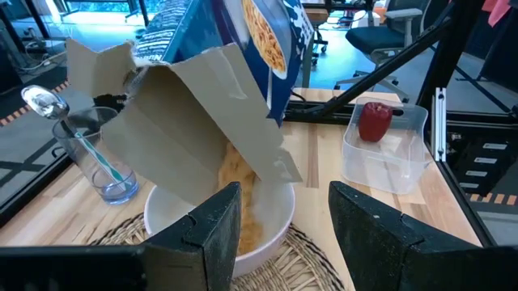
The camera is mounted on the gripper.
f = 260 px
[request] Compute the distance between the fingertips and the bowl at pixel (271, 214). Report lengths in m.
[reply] 0.273
